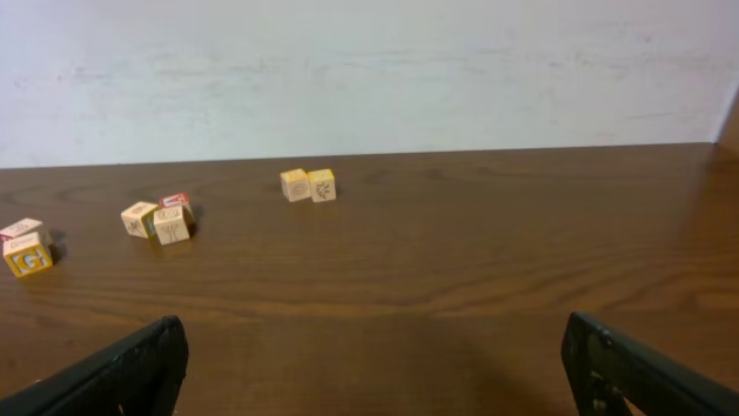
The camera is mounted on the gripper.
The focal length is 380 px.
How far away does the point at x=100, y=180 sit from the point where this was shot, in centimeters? about 55.3cm
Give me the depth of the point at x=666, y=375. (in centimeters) about 6.4cm
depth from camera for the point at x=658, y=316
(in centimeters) about 29.7cm
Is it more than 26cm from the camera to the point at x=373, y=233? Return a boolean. true
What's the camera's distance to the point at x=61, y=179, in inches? about 22.2in
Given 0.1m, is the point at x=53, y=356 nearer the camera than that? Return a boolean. false
